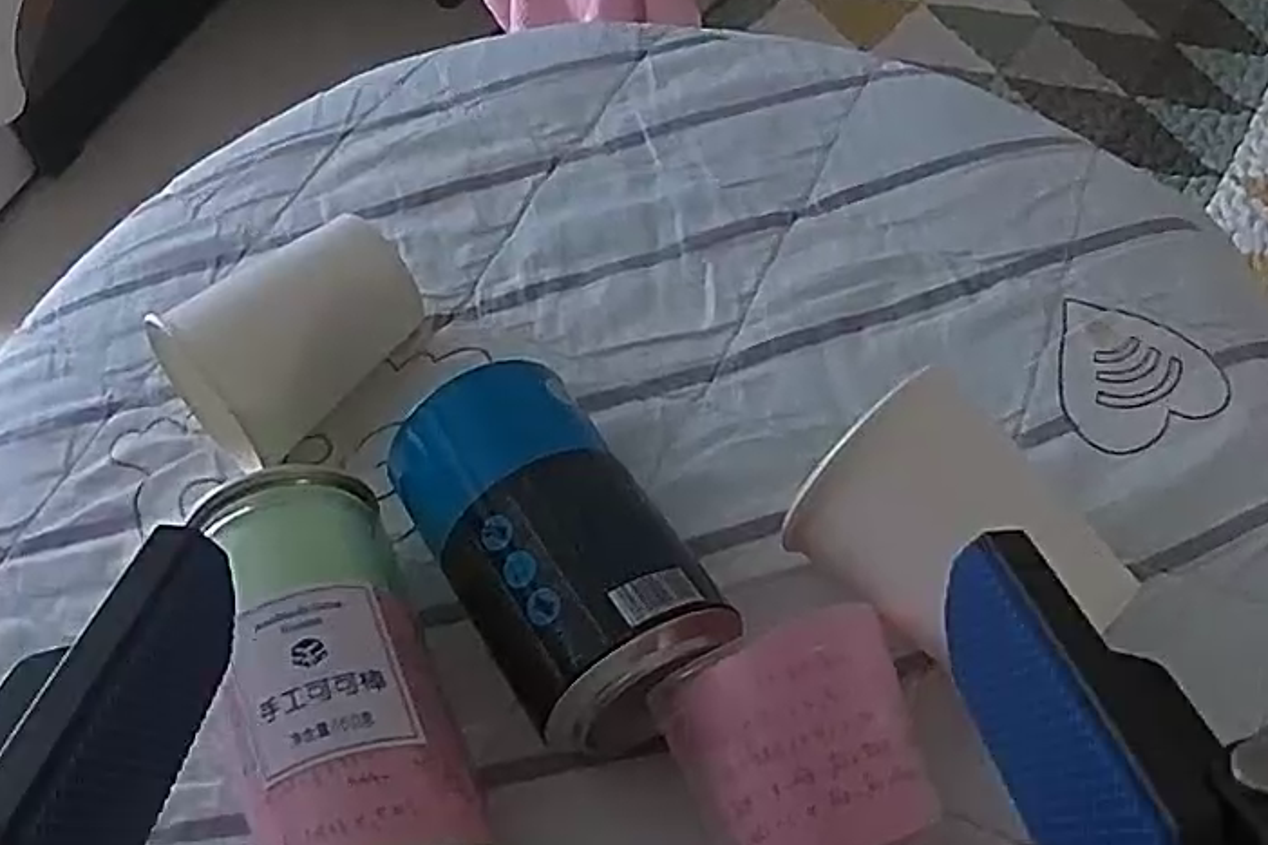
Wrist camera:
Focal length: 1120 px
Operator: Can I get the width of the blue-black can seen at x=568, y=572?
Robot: 60mm
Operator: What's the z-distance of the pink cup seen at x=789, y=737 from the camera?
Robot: 253mm
